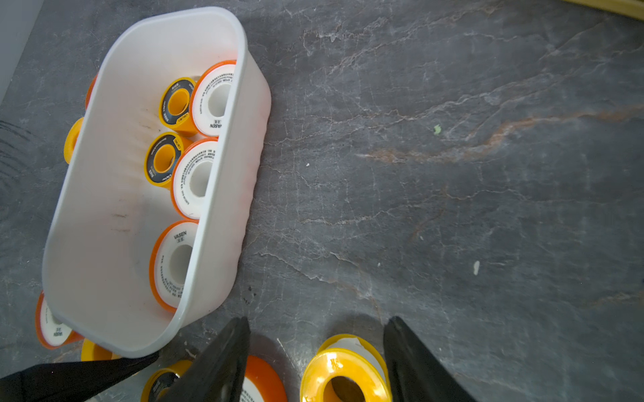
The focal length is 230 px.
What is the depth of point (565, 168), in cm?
14.4
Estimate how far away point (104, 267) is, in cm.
21.0
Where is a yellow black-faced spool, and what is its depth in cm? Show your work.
Position in the image: (166, 149)
Opposite edges: (151, 183), (176, 133)
Span in pixels = √((176 - 151)² + (183 - 133)²) = 56 px
True span ≈ 5.4 cm
Distance = focal length × true span / span in pixels = 230 × 5.4 / 56 = 22.2 cm
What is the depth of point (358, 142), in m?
0.190
